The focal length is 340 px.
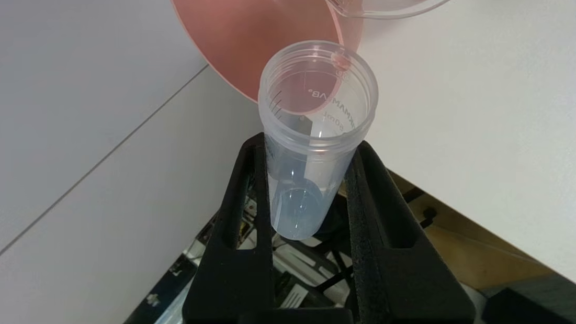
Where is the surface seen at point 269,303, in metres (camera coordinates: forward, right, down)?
(0.069, -0.004, 0.029)

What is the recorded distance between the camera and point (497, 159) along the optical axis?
11.08 inches

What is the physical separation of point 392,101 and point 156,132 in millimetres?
295

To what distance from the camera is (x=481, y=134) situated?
272 millimetres

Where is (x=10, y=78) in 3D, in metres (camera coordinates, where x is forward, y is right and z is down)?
(0.246, -0.210, -0.063)

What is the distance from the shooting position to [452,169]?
1.055 feet

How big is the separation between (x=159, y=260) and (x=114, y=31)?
18.94 inches

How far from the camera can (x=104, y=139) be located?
363 millimetres

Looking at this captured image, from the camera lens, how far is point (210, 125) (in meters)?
0.546

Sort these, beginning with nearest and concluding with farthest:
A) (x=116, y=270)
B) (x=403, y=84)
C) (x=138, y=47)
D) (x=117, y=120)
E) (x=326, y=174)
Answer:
(x=326, y=174)
(x=403, y=84)
(x=138, y=47)
(x=117, y=120)
(x=116, y=270)

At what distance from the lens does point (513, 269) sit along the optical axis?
218.4 centimetres

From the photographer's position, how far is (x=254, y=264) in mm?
76

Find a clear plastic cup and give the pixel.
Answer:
(313, 133)

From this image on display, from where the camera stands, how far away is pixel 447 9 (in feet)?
0.703

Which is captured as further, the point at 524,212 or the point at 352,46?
the point at 524,212

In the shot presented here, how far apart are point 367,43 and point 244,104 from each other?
0.362m

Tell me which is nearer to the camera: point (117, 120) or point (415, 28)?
point (415, 28)

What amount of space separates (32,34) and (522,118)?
1.184 feet
